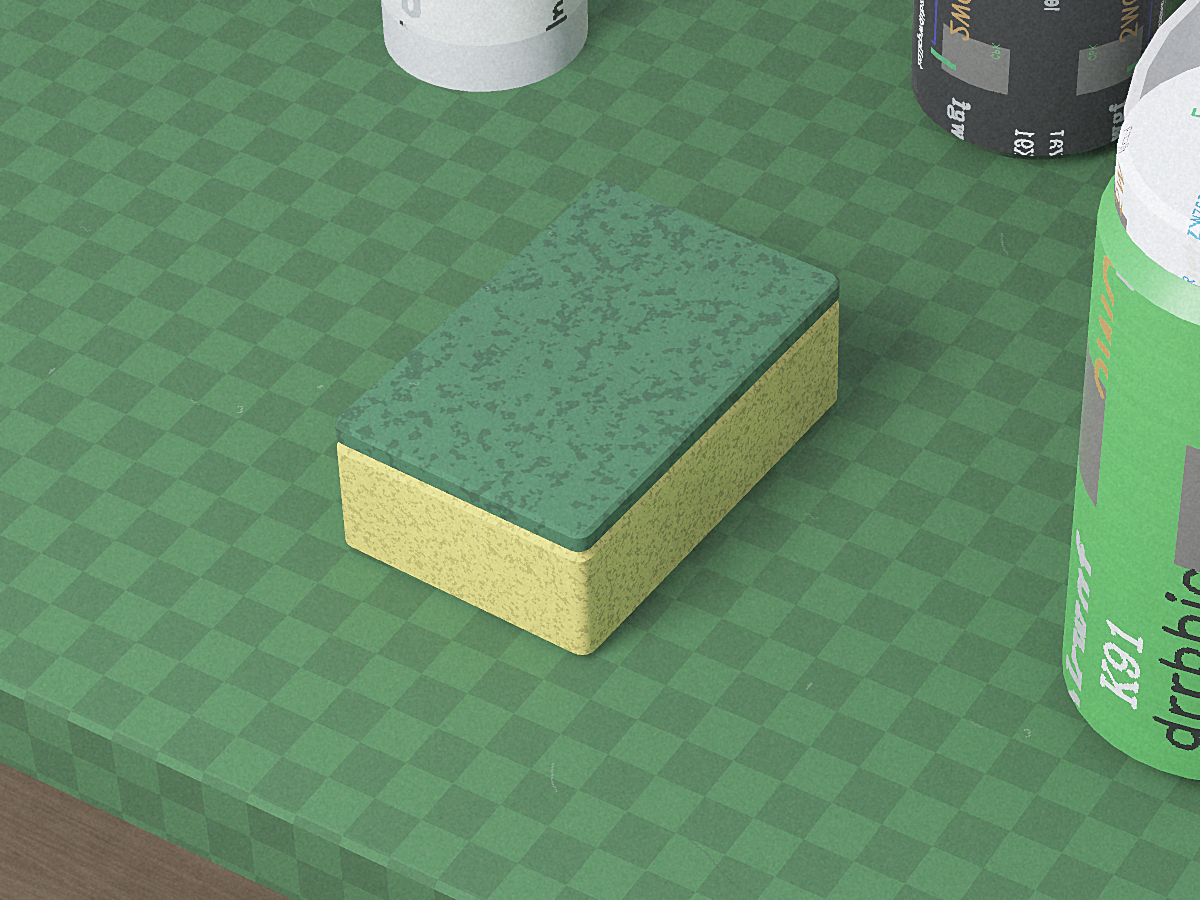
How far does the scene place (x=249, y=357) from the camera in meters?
0.946

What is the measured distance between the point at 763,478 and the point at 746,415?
0.028 m

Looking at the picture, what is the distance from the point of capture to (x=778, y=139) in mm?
1006

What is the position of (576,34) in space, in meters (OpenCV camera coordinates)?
(-0.006, -0.111, 1.031)

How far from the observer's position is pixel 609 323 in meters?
0.892

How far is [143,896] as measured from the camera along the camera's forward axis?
1817mm

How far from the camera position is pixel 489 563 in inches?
34.02

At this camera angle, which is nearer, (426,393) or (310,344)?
(426,393)

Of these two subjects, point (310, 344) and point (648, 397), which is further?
point (310, 344)

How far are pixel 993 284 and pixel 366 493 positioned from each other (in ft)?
0.590

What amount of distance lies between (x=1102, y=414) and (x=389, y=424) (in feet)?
0.560

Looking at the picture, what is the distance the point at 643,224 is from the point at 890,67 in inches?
5.37

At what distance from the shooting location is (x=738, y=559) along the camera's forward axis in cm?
88.9

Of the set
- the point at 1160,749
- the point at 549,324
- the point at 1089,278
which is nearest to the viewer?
the point at 1160,749

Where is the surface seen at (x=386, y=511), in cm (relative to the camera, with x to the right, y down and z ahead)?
(-4.8, 1.4, 87.6)

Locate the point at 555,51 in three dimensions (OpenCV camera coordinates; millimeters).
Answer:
(-12, -106, 1025)

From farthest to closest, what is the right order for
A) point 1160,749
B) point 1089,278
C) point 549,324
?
point 1089,278 → point 549,324 → point 1160,749

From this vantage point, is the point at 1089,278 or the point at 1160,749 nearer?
the point at 1160,749

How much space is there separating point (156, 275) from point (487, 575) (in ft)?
0.500

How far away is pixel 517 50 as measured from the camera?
40.04 inches

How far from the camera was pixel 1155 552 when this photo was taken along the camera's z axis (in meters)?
0.790

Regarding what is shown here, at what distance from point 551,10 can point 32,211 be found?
14.5cm

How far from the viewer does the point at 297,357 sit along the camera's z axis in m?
0.946
